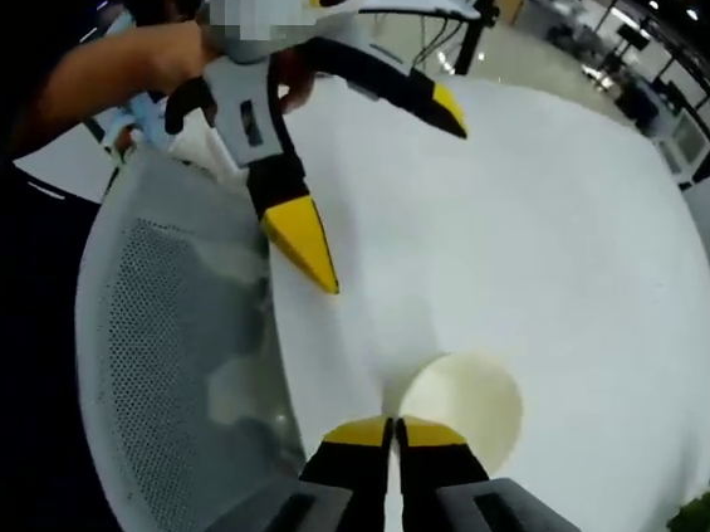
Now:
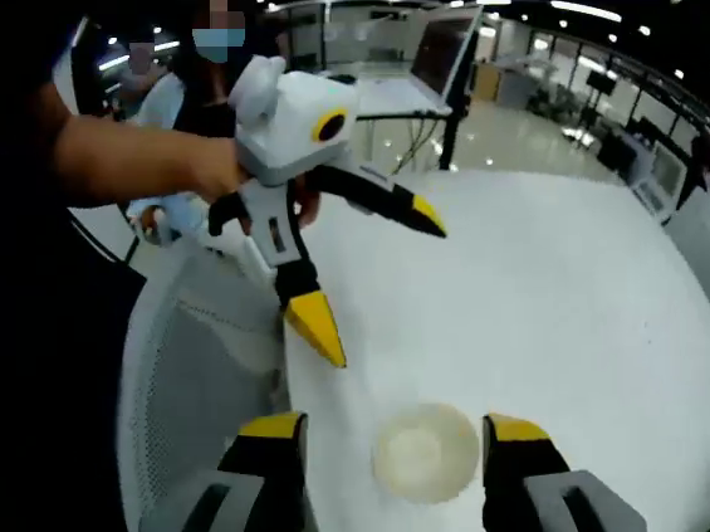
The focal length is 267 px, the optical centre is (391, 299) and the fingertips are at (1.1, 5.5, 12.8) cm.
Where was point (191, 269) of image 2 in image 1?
[150, 181]
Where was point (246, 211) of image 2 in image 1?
[212, 98]
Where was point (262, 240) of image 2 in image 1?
[229, 131]
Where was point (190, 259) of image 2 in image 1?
[147, 169]
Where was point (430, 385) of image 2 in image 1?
[432, 313]
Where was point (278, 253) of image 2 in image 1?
[251, 147]
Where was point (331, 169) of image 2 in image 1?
[331, 43]
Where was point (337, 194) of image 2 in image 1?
[336, 75]
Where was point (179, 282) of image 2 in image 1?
[138, 196]
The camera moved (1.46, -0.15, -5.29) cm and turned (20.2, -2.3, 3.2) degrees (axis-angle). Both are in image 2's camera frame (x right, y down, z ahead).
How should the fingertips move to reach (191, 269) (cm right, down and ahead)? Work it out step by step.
Same point in image 1: (150, 181)
Lens distortion: too large to triangulate
Estimated depth ≈ 21.1 cm
Right of the camera ≈ -20.1 cm
Down from the camera ≈ -3.0 cm
From the fingertips = (right, down, depth) − fingertips = (-20.1, -3.0, 21.1) − (1.1, 5.5, 12.8) = (-21.2, -8.5, 8.3) cm
Would the fingertips close on that exact spot? no
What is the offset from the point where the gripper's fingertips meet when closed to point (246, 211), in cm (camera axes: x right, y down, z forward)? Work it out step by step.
Same point in image 1: (212, 98)
Lens distortion: too large to triangulate
Estimated depth ≈ 15.1 cm
Right of the camera ≈ -9.6 cm
Down from the camera ≈ -5.8 cm
From the fingertips = (right, down, depth) − fingertips = (-9.6, -5.8, 15.1) − (1.1, 5.5, 12.8) = (-10.7, -11.3, 2.3) cm
Would the fingertips close on that exact spot? no
